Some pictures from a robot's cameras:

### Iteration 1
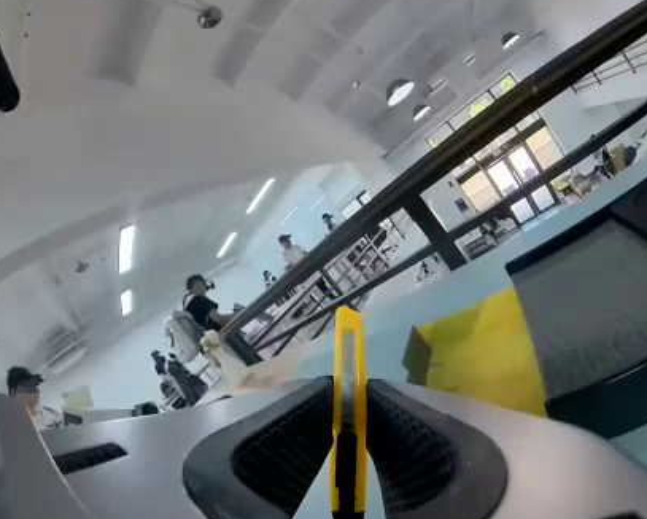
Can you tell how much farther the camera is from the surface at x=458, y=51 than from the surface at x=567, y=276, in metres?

3.75

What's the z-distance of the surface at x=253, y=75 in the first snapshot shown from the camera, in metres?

3.11


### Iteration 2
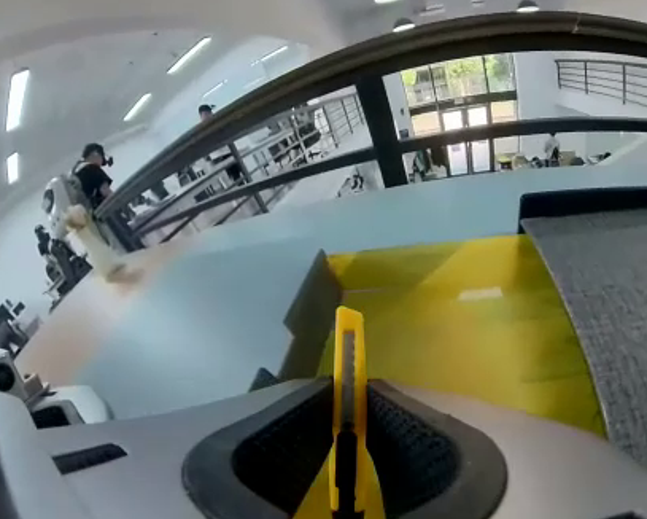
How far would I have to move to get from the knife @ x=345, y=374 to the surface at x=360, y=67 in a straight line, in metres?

0.56

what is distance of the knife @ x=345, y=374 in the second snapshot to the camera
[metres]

0.10

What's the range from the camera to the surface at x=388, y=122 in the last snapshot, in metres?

0.48

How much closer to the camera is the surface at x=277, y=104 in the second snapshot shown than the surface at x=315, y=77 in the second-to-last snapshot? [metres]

3.19

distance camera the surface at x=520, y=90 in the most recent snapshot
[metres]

4.20

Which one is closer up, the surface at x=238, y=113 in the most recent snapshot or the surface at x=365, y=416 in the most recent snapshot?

surface at x=365, y=416 in the most recent snapshot

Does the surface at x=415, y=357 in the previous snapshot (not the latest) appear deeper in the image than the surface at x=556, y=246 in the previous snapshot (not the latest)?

Yes

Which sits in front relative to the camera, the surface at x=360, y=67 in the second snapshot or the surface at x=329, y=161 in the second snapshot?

surface at x=360, y=67 in the second snapshot

